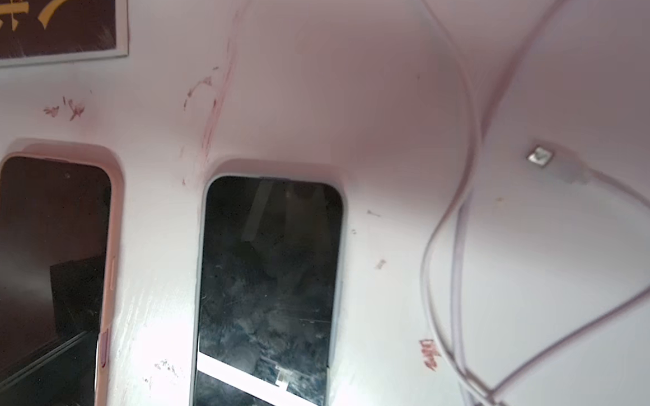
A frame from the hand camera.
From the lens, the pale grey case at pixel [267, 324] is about 0.20 m away.
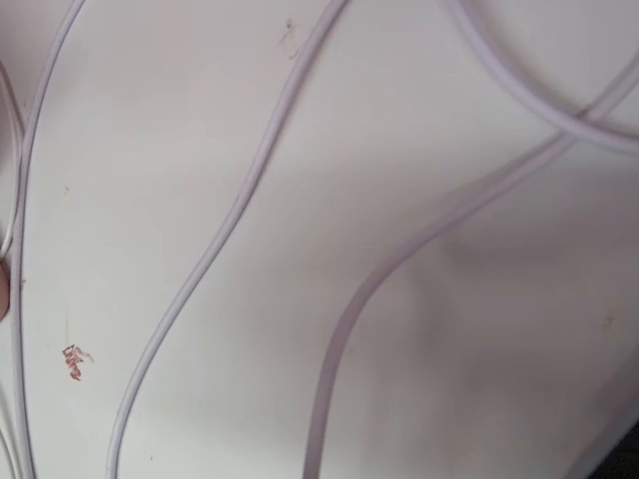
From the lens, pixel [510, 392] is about 0.16 m away.
